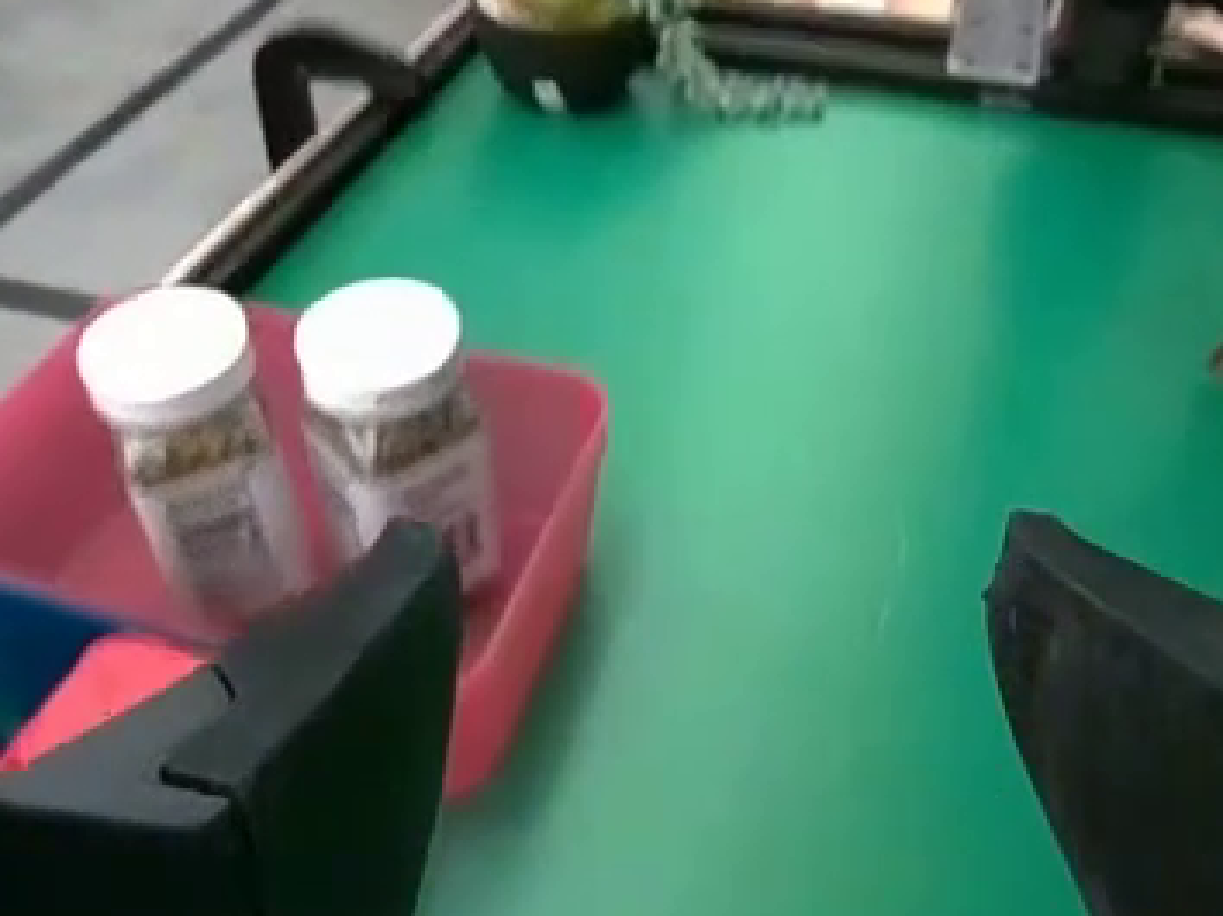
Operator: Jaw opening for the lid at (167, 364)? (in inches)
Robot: 1.9
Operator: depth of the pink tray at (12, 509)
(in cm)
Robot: 35.9
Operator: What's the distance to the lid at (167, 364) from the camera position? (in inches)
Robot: 12.4
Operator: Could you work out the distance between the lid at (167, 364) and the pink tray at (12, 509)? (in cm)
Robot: 9.3
